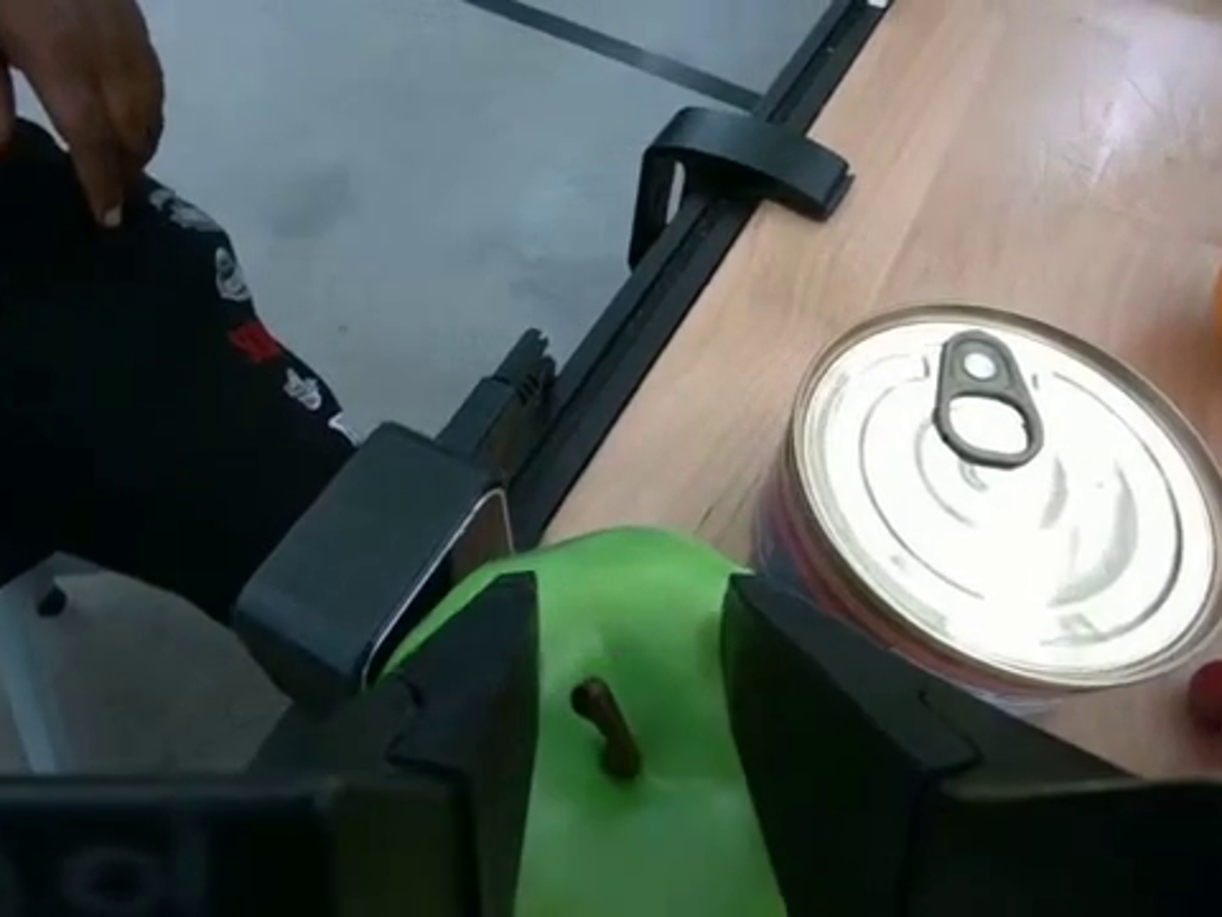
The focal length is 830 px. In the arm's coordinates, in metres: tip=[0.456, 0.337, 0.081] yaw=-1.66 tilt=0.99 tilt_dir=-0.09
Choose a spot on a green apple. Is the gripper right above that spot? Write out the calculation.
Green apple: at (640, 829)
Spot straight below the gripper: (624, 600)
Error right in the picture ≈ 0.001 m
Error up in the picture ≈ -0.026 m
Picture right, in the arm's axes = (cos(yaw), sin(yaw)) = (cos(-1.66), sin(-1.66)) = (-0.089, -0.996)
Picture up, in the arm's axes = (-sin(yaw), cos(yaw)) = (0.996, -0.089)
Move = error right * picture right + error up * picture up = 0.001 * (-0.089, -0.996) + (-0.026) * (0.996, -0.089) = (-0.026, 0.001) m
Target = tip + move = (0.456, 0.337) + (-0.026, 0.001) = (0.430, 0.338) m
Distance to move = sqrt((-0.026)^2 + 0.001^2) = 0.026 m
Lined up (within 0.02 m)? 0.026 >= 0.02, so no
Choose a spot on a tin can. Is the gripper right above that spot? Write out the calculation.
Tin can: at (996, 513)
Spot straight below the gripper: (624, 600)
Error right in the picture ≈ 0.074 m
Error up in the picture ≈ 0.034 m
Picture right, in the arm's axes = (cos(yaw), sin(yaw)) = (cos(-1.66), sin(-1.66)) = (-0.089, -0.996)
Picture up, in the arm's axes = (-sin(yaw), cos(yaw)) = (0.996, -0.089)
Move = error right * picture right + error up * picture up = 0.074 * (-0.089, -0.996) + 0.034 * (0.996, -0.089) = (0.027, -0.077) m
Target = tip + move = (0.456, 0.337) + (0.027, -0.077) = (0.483, 0.260) m
Distance to move = sqrt(0.027^2 + (-0.077)^2) = 0.082 m
Lined up (within 0.02 m)? 0.082 >= 0.02, so no
